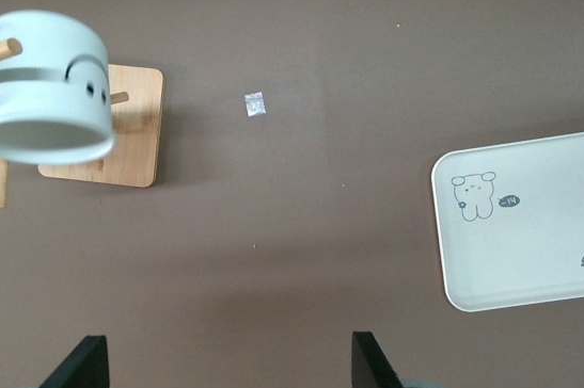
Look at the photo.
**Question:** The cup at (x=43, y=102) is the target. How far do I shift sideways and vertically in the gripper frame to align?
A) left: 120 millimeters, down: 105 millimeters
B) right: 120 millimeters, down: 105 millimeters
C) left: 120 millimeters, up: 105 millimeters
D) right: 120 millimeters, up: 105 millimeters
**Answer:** C

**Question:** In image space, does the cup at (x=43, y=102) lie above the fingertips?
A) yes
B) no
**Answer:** A

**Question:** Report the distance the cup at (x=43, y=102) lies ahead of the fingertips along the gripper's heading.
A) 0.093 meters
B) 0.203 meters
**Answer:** A

